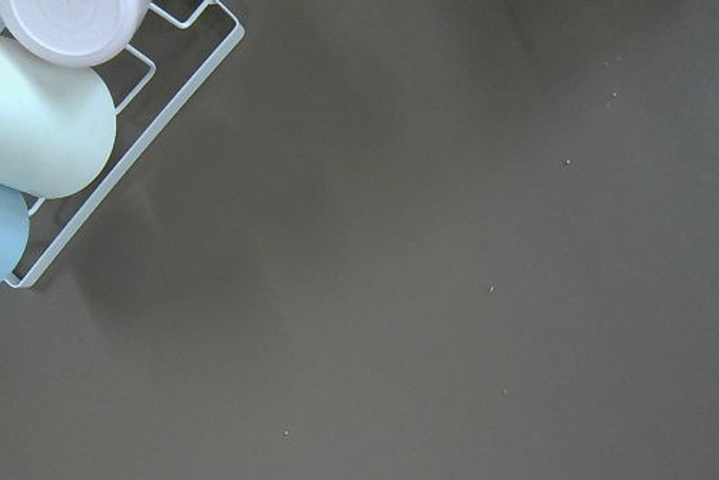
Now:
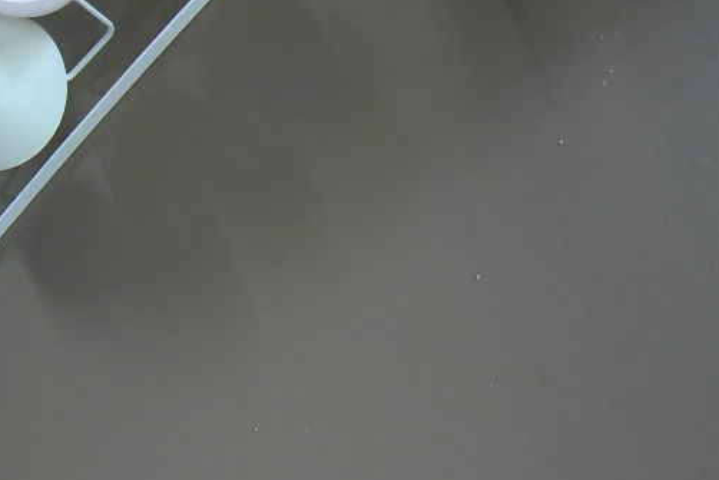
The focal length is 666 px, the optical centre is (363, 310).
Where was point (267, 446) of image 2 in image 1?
[296, 448]
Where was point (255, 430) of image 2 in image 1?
[286, 433]
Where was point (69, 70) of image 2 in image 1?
[117, 106]
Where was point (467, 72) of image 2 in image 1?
[479, 98]
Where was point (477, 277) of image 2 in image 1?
[491, 289]
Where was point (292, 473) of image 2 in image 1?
[321, 473]
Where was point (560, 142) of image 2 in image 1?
[568, 162]
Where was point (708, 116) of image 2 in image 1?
[709, 135]
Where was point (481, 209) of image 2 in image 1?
[495, 226]
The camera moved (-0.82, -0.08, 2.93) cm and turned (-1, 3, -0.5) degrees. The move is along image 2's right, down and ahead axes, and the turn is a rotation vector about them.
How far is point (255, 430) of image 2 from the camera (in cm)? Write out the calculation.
In image 1: (286, 433)
Lens distortion: small
Without the rotation = (286, 433) rotated by (1, -3, 0.5) degrees = (250, 421)
Parallax in y = 421 - 430 = -9 px, too small to triangulate
Estimated depth: about 40.3 cm
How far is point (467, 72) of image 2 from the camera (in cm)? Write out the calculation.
In image 1: (479, 98)
Lens distortion: small
Without the rotation = (479, 98) rotated by (1, -3, 0.5) degrees = (446, 88)
Parallax in x = 446 - 467 = -21 px
Pixels from centre = 446 - 363 = 83 px
Depth = (focal length * move right - pixels from centre * move ahead) / parallax = (666 * (-0.82) - 83 * 2.93) / (-21) = (-546.12 - 243.19) / (-21) = -789.31 / (-21) = 37.6 cm
